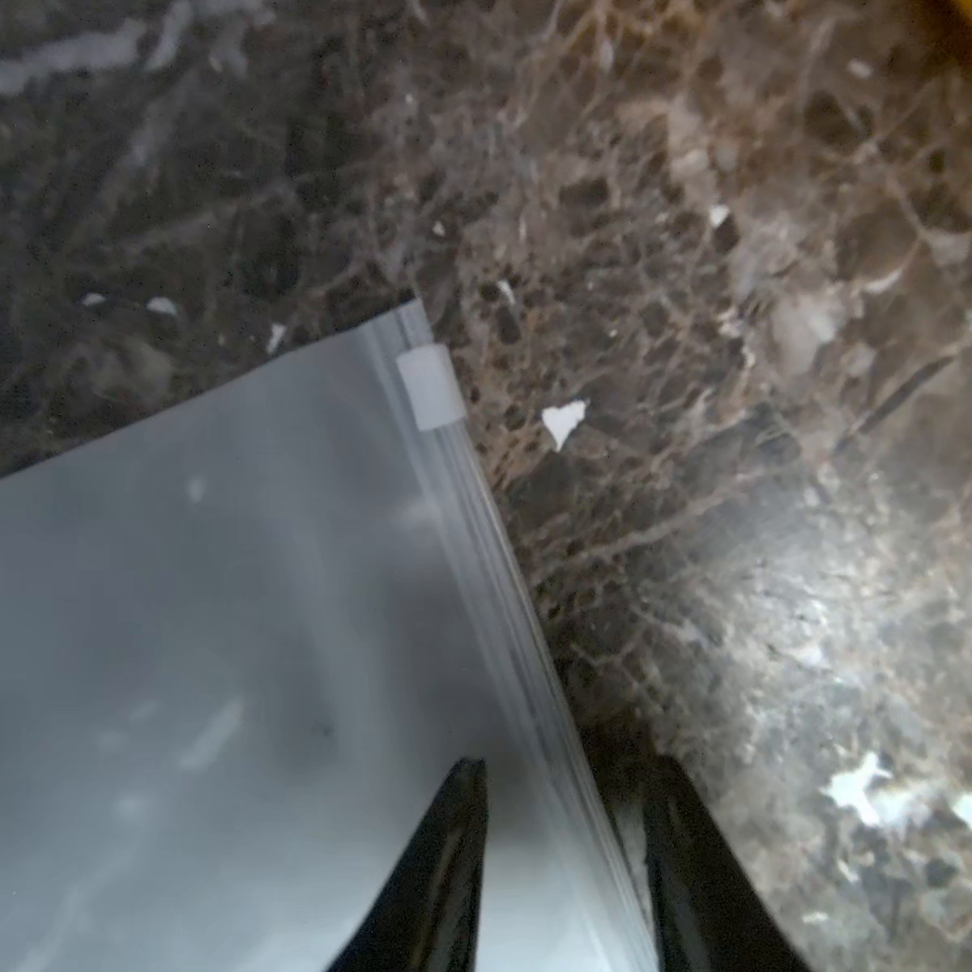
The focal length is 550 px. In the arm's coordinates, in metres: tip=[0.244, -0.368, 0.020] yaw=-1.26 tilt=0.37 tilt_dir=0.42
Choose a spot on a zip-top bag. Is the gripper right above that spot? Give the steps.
Zip-top bag: at (130, 674)
Spot straight below the gripper: (558, 762)
Error right in the image: about -0.081 m
Error up in the image: about 0.013 m
Image right, in the arm's axes = (cos(yaw), sin(yaw)) = (cos(-1.26), sin(-1.26)) = (0.306, -0.952)
Image up, in the arm's axes = (-sin(yaw), cos(yaw)) = (0.952, 0.306)
Move = error right * image right + error up * image up = -0.081 * (0.306, -0.952) + 0.013 * (0.952, 0.306) = (-0.012, 0.081) m
Target = tip + move = (0.244, -0.368) + (-0.012, 0.081) = (0.232, -0.287) m
Length of the move = sqrt((-0.012)^2 + 0.081^2) = 0.082 m
Lined up (within 0.02 m)? 0.082 >= 0.02, so no
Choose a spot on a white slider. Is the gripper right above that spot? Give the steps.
White slider: at (429, 390)
Spot straight below the gripper: (558, 762)
Error right in the image: about -0.022 m
Error up in the image: about 0.063 m
Image right, in the arm's axes = (cos(yaw), sin(yaw)) = (cos(-1.26), sin(-1.26)) = (0.306, -0.952)
Image up, in the arm's axes = (-sin(yaw), cos(yaw)) = (0.952, 0.306)
Move = error right * image right + error up * image up = -0.022 * (0.306, -0.952) + 0.063 * (0.952, 0.306) = (0.053, 0.040) m
Target = tip + move = (0.244, -0.368) + (0.053, 0.040) = (0.297, -0.328) m
Length of the move = sqrt(0.053^2 + 0.040^2) = 0.066 m
Lined up (within 0.02 m)? 0.066 >= 0.02, so no
